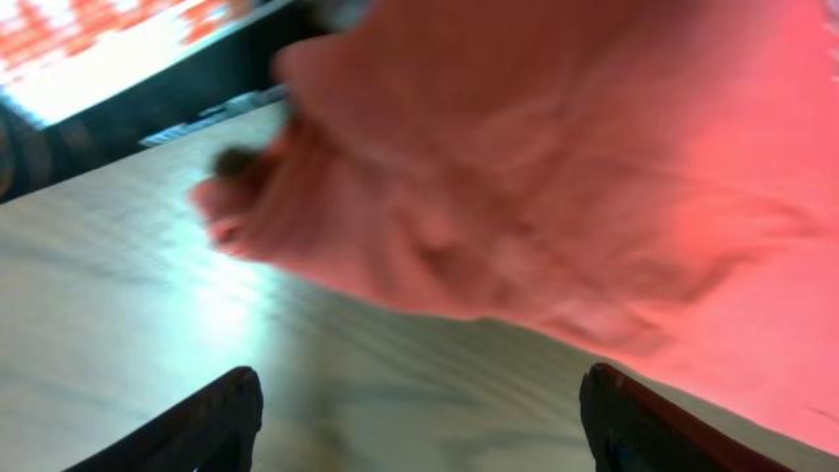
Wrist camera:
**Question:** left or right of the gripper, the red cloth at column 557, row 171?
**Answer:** Right

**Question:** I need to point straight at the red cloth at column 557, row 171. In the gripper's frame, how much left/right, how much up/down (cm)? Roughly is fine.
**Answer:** Right: 5 cm / up: 2 cm

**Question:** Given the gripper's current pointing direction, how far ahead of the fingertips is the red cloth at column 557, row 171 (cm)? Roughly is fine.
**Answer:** Roughly 9 cm

